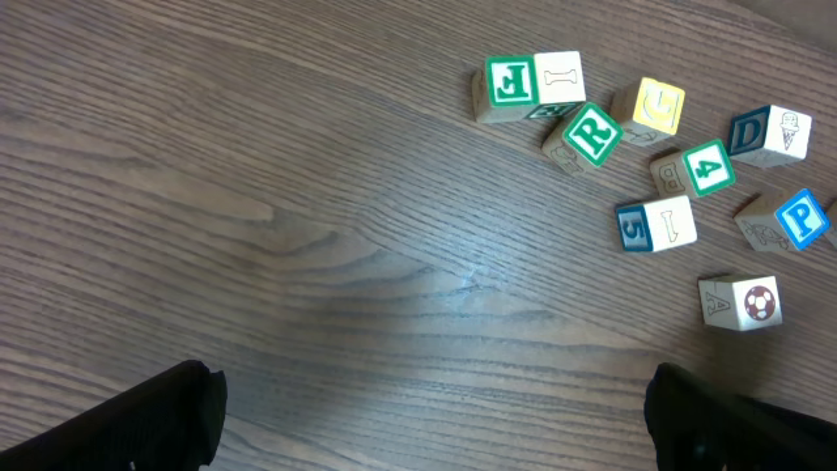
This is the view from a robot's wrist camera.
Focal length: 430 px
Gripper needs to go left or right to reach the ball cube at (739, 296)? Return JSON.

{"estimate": "right"}

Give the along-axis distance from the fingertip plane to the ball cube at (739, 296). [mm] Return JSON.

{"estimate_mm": 145}

